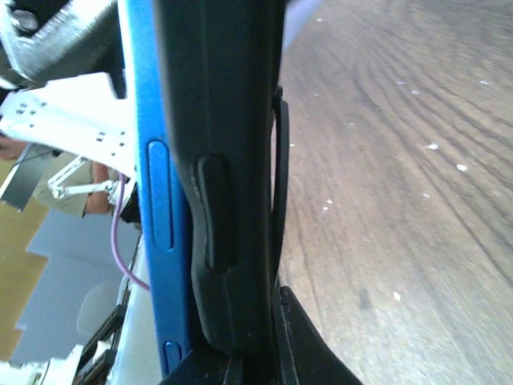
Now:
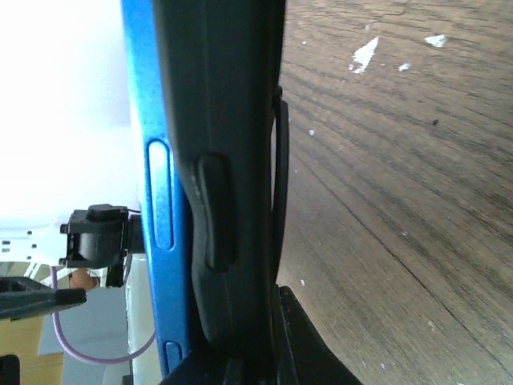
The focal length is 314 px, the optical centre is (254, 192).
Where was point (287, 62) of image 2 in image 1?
[451, 93]
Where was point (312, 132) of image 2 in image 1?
[462, 168]
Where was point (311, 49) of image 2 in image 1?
[490, 91]
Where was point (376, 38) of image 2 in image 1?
out of view
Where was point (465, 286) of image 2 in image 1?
out of view
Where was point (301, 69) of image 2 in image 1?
[469, 106]
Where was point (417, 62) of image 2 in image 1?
out of view
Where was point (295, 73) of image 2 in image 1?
[459, 106]
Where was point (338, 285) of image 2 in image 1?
[445, 314]
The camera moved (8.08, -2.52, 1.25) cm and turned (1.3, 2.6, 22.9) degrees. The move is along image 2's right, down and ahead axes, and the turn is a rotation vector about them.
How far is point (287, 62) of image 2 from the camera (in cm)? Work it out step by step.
Match in image 1: (451, 93)
Lens distortion: small
Corrected for the turn = (451, 93) rotated by (-1.3, -2.6, -22.9) degrees = (380, 39)
Disparity in x = 380 - 287 = 93 px
Pixels from centre = 380 - 254 = 126 px
Depth = (focal length * move right - pixels from centre * move ahead) / disparity = (314 * 8.08 - 126 * 1.25) / 93 = (2537.12 - 157.5) / 93 = 2379.62 / 93 = 25.6 cm
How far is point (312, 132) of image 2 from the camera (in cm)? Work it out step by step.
Match in image 1: (462, 168)
Lens distortion: small
Corrected for the turn = (462, 168) rotated by (-1.3, -2.6, -22.9) degrees = (418, 102)
Disparity in x = 418 - 312 = 106 px
Pixels from centre = 418 - 254 = 164 px
Depth = (focal length * move right - pixels from centre * move ahead) / disparity = (314 * 8.08 - 164 * 1.25) / 106 = (2537.12 - 205) / 106 = 2332.12 / 106 = 22.0 cm
